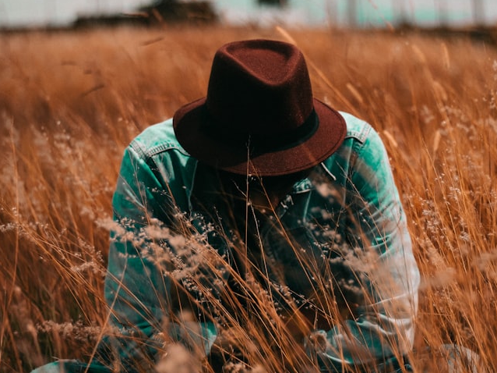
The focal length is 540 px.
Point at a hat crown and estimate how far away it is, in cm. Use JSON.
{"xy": [259, 88], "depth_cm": 88.2}
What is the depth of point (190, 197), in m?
1.00
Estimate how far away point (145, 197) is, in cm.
92.5
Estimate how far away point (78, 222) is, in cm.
134.3
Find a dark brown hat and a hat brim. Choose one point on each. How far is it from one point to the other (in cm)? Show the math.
Dark brown hat: at (259, 112), depth ≈ 89.5 cm
Hat brim: at (249, 154), depth ≈ 90.9 cm
Offset across the image ≈ 7.1 cm
Depth offset = 90.9 − 89.5 = 1.4 cm
Straight-line distance = √(offset across the image² + depth offset²) = √(7.1² + 1.4²) = 7.2 cm
